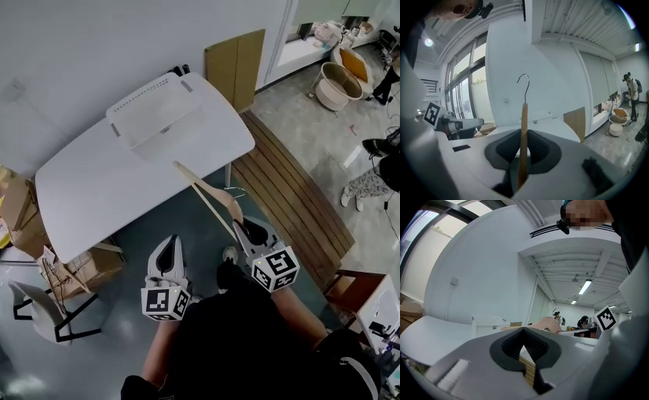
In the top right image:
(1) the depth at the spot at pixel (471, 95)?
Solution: 1.513 m
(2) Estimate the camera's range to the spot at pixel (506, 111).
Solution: 1.147 m
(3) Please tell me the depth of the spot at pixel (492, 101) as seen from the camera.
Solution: 1.136 m
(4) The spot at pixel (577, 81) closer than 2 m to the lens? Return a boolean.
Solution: True
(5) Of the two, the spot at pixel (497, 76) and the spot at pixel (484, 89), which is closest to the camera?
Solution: The spot at pixel (497, 76)
